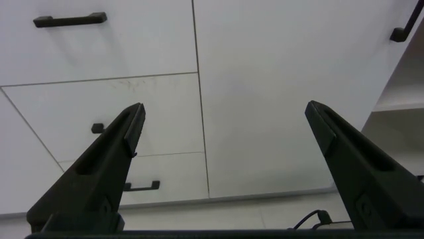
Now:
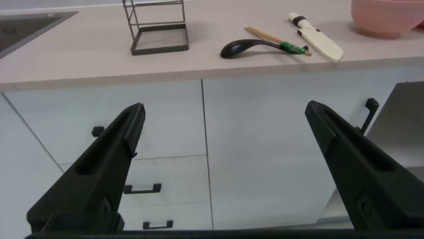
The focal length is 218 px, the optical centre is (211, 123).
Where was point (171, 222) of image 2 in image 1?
[157, 182]
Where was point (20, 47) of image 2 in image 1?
out of view
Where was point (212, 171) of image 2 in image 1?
[206, 101]
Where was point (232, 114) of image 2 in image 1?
out of view
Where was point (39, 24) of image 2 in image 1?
out of view
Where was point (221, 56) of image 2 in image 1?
out of view
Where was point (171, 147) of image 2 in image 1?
[150, 56]
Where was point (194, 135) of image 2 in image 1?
[180, 35]
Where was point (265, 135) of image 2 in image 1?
[275, 38]
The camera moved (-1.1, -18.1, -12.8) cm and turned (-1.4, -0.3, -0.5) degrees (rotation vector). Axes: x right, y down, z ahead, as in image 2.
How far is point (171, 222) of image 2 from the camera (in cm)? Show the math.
Match in image 1: (157, 182)
Lens distortion: small
With the camera's turn undone = (157, 182) rotated by (1.4, 0.3, 0.5) degrees = (158, 176)
Disparity in y = 176 - 222 = -46 px
Pixels from centre = 176 - 123 = 53 px
Depth = (focal length · move down - pixels from centre · move ahead) / disparity = (218 · (-18.1) - 53 · (-12.8)) / (-46) = (-3945.8 - (-678.4)) / (-46) = -3267.4 / (-46) = 71.0 cm
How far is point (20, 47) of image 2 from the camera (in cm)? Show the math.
Match in image 1: out of view, so can't triangulate
Estimated depth ≈ 50.2 cm
